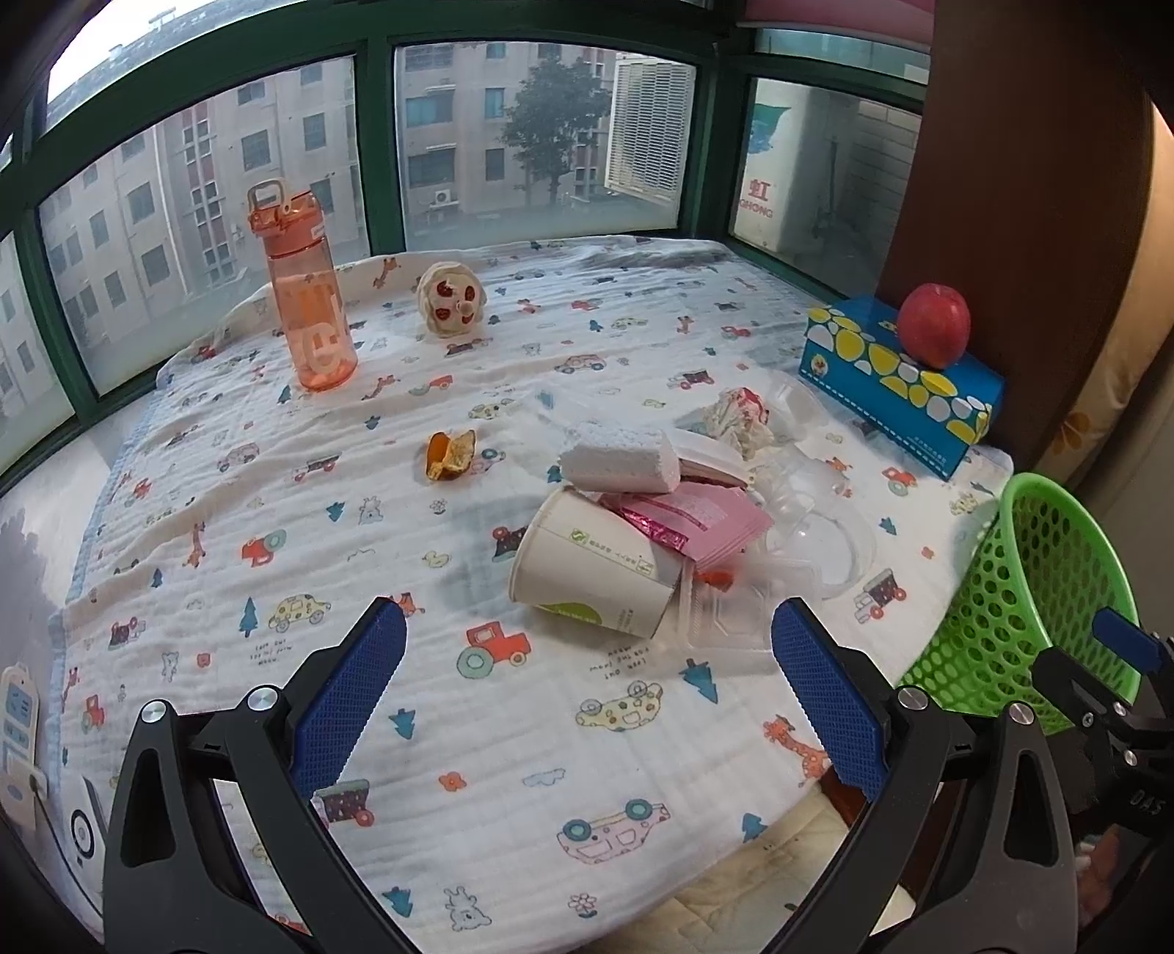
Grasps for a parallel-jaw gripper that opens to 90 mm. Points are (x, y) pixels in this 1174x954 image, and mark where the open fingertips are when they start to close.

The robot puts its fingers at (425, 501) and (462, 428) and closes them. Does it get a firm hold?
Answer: Yes

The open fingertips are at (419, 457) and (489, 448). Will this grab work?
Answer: Yes

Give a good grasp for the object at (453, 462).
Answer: [[418, 465], [489, 459]]

